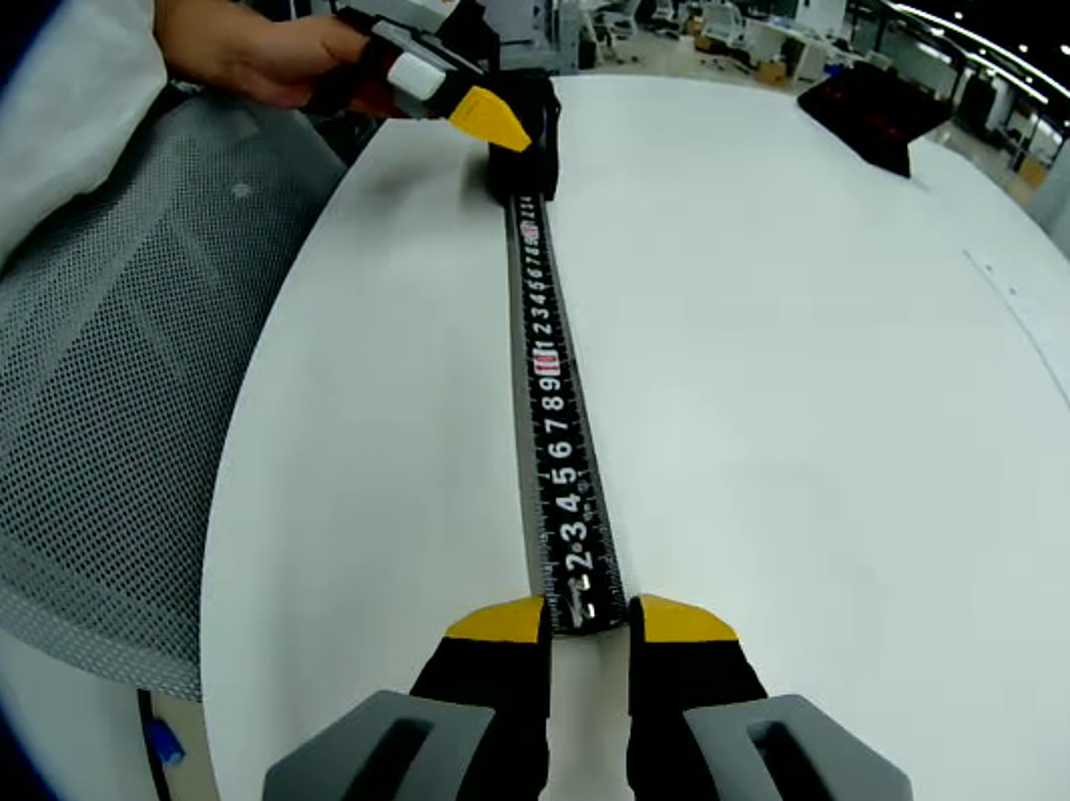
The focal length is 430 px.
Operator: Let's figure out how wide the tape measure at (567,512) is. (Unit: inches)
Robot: Best guess: 1 inch.
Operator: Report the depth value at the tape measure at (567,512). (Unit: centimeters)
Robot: Somewhere near 13 centimeters.
